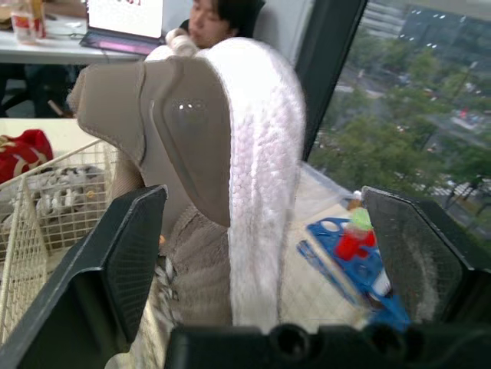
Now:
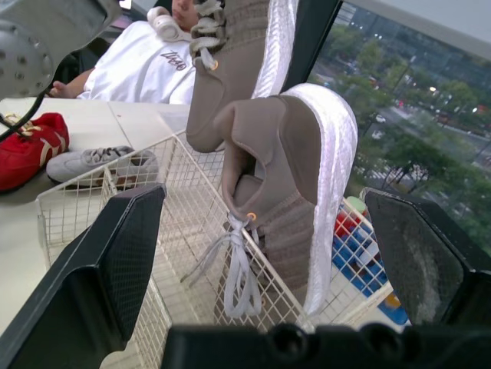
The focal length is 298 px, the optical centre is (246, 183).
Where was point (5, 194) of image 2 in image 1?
out of view
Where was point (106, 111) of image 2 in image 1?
hidden
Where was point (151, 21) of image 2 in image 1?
[170, 44]
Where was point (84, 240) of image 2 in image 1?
on the gripper
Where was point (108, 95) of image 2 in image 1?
hidden
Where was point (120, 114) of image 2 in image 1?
hidden
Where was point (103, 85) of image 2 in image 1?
hidden
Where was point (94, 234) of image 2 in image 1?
on the gripper
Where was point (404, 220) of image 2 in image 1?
on the gripper
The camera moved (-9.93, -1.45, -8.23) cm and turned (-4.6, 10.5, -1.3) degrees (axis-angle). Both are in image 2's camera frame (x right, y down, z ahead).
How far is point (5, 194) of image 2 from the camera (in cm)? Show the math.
Match in image 1: out of view, so can't triangulate
Estimated depth ≈ 41.5 cm
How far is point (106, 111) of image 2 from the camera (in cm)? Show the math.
Match in image 1: hidden, so can't triangulate
Estimated depth ≈ 66.7 cm
